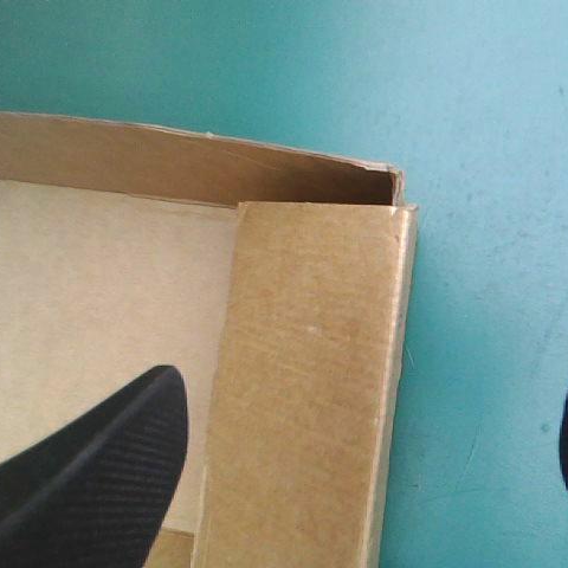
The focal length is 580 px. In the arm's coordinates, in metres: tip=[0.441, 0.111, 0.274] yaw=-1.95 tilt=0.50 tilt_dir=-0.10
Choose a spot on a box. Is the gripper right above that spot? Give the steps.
Box: pixel (247, 265)
Where the gripper would land: (421, 358)
Gap right in the picture ≈ -0.068 m
Gap up in the picture ≈ 0.041 m
Picture right, in the arm's axes = (cos(yaw), sin(yaw)) = (cos(-1.95), sin(-1.95)) = (-0.370, -0.929)
Picture up, in the arm's axes = (-sin(yaw), cos(yaw)) = (0.929, -0.370)
Move = gap right × picture right + gap up × picture up = -0.068 × (-0.370, -0.929) + 0.041 × (0.929, -0.370) = (0.063, 0.048) m
New position = tip + move = (0.441, 0.111) + (0.063, 0.048) = (0.504, 0.159) m
Length of the move = √(0.063² + 0.048²) = 0.079 m
Lined up (within 0.02 m)? 0.079 ≥ 0.02, so no
